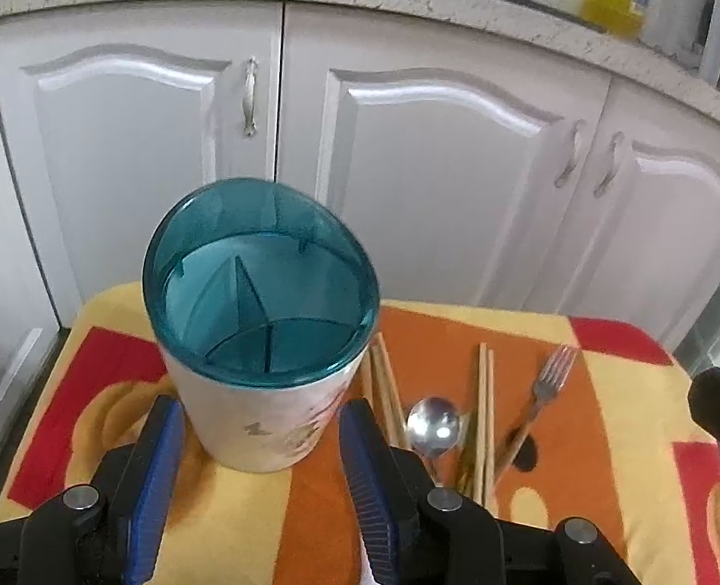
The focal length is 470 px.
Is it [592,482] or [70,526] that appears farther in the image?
[592,482]

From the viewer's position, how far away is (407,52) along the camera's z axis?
0.530 meters

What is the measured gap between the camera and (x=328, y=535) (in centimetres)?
25.9

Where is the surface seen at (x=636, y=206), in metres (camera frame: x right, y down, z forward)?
(0.459, -0.136, 0.666)

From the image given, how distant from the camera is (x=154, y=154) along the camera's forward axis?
614 millimetres

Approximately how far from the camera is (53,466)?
246 mm

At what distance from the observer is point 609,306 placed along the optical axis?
0.807 metres

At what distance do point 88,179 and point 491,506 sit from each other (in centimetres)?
70.0

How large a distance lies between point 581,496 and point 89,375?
15.08 inches

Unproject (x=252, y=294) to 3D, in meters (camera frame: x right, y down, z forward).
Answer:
(-0.065, 0.001, 0.282)

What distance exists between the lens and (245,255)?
28.0cm

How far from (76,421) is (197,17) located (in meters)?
0.483

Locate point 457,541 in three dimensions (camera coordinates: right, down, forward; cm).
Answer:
(1.8, 4.1, 7.1)

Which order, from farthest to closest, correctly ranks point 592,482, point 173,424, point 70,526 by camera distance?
point 592,482, point 173,424, point 70,526

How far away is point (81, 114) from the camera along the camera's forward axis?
560mm

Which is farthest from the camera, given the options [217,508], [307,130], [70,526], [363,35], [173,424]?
[307,130]

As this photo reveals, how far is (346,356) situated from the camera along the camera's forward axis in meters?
0.216

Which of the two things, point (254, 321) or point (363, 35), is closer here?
point (254, 321)

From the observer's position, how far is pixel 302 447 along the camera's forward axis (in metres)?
0.272

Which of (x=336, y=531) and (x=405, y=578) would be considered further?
(x=336, y=531)

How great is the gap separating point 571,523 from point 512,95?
595 millimetres

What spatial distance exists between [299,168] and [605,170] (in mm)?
460

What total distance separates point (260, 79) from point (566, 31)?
396 mm
